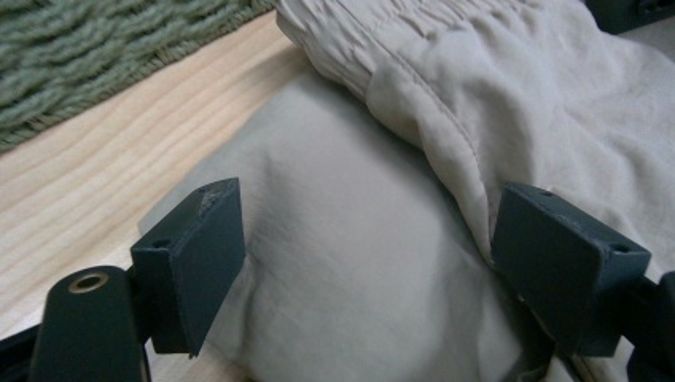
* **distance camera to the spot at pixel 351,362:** 81 millimetres.
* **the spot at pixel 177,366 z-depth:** 81 millimetres.
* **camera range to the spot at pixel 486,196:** 91 millimetres.
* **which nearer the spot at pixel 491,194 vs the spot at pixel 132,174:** The spot at pixel 491,194.
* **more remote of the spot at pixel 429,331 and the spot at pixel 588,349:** The spot at pixel 429,331.
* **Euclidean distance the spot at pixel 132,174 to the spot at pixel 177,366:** 70 millimetres.
